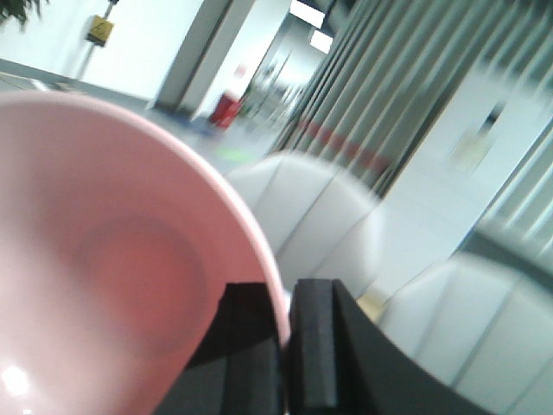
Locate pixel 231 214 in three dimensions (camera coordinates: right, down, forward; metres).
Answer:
(-0.013, 0.005, 0.127)

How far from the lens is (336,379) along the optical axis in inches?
3.20

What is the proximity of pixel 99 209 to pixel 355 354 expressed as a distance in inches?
4.33

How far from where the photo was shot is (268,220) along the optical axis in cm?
119.6

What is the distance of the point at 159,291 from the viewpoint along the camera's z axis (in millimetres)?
163

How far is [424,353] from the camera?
104.4cm

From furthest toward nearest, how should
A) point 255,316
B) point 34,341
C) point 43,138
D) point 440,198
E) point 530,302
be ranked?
1. point 440,198
2. point 530,302
3. point 34,341
4. point 43,138
5. point 255,316

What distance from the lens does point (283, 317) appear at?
9.9cm

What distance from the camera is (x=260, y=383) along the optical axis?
3.04 inches

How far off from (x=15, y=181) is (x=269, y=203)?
1.056m

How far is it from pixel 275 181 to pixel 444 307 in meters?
0.537

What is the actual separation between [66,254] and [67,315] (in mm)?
23

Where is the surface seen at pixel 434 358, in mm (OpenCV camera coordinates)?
(390, 391, 1044)

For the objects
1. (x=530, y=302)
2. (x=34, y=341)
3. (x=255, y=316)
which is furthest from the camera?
(x=530, y=302)

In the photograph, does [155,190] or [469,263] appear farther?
[469,263]

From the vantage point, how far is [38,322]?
159 mm

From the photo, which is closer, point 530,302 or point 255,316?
point 255,316

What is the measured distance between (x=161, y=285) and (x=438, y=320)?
1.018 m

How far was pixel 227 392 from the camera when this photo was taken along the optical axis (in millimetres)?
74

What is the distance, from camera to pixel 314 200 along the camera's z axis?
3.966 ft

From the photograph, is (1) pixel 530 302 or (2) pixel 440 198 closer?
(1) pixel 530 302

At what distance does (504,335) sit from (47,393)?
3.630 feet

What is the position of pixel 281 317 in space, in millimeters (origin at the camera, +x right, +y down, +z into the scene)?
(2, 28, 99)
